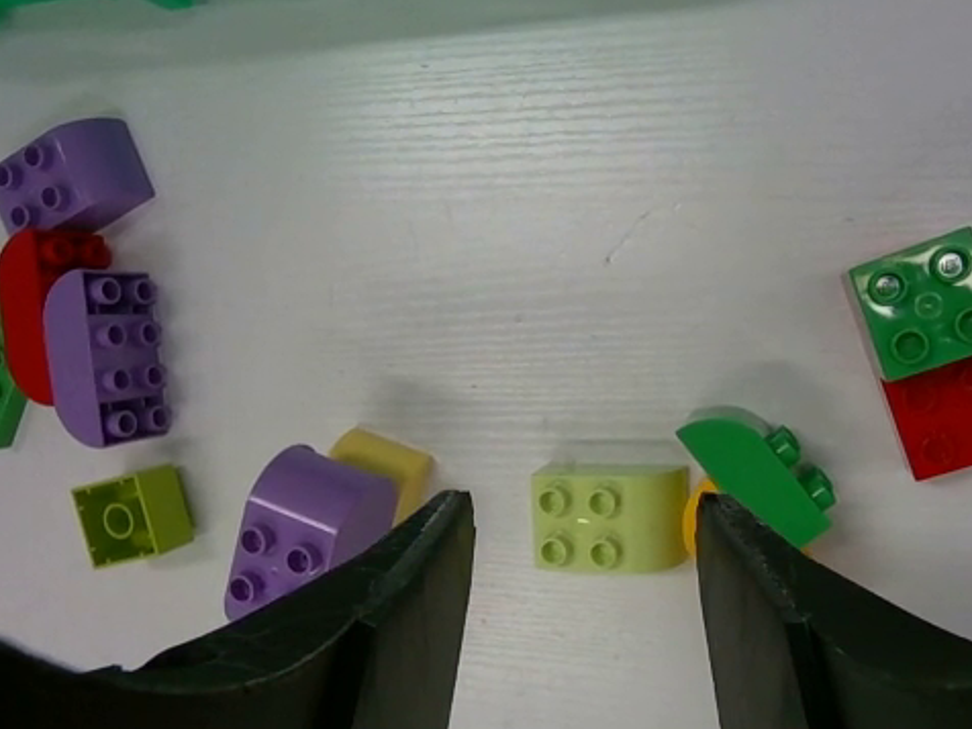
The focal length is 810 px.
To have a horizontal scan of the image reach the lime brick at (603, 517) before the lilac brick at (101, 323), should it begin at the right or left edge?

Right.

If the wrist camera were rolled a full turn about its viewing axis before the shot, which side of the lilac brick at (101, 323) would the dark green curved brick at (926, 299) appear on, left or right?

Right.

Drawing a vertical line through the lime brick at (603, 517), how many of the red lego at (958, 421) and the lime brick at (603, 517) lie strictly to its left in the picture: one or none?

None.

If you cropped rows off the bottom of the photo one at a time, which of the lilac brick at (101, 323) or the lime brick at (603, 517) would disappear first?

The lime brick.

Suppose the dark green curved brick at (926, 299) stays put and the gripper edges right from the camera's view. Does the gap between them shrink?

Yes.

